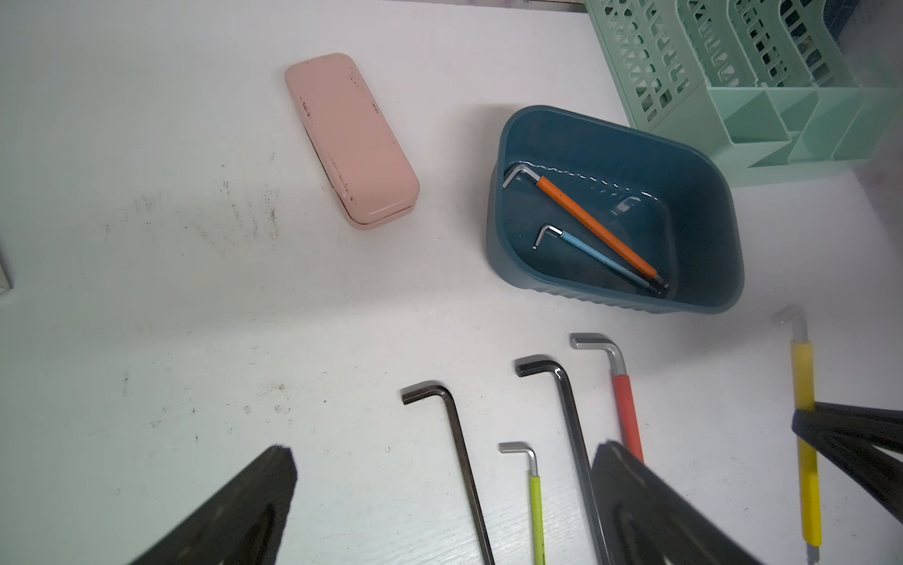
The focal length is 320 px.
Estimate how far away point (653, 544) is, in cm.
7.3
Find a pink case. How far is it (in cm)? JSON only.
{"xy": [371, 175], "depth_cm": 28.6}
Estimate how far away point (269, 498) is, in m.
0.083
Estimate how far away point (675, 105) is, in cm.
35.5
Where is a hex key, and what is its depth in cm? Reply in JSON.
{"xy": [434, 389], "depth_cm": 27.0}
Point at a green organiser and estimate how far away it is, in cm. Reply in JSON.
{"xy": [750, 83], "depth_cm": 34.5}
